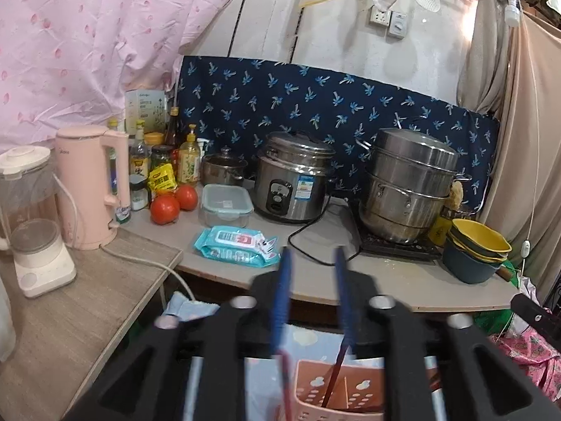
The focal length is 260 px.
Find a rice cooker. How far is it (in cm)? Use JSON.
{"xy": [293, 182], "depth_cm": 75.3}
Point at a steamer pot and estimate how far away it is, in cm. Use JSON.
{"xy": [408, 187], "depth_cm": 68.0}
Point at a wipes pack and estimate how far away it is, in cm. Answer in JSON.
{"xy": [237, 247], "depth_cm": 55.1}
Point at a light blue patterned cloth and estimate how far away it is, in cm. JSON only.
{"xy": [270, 370], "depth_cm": 32.7}
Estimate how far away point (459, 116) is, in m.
0.970
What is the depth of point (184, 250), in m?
0.541
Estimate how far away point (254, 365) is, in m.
0.328
